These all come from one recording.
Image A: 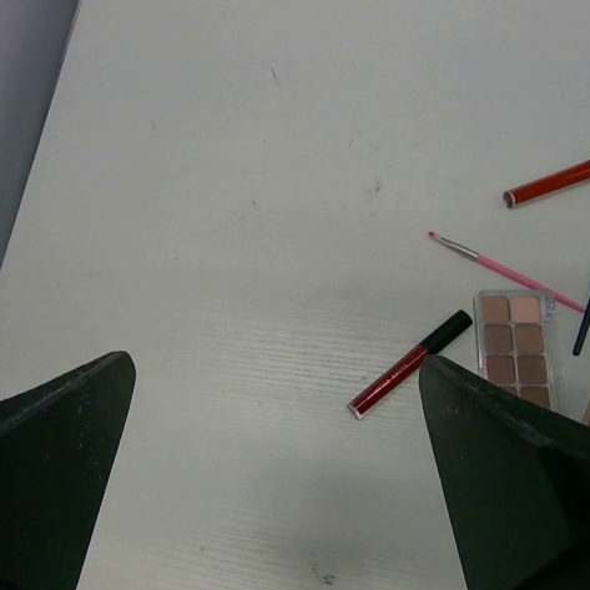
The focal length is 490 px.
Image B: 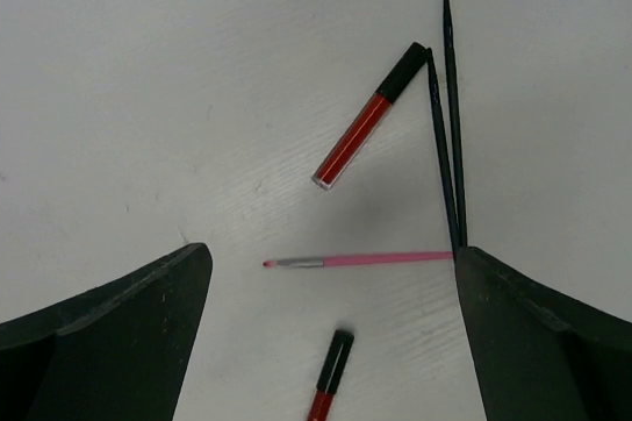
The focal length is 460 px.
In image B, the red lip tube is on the right.
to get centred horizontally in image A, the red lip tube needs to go left.
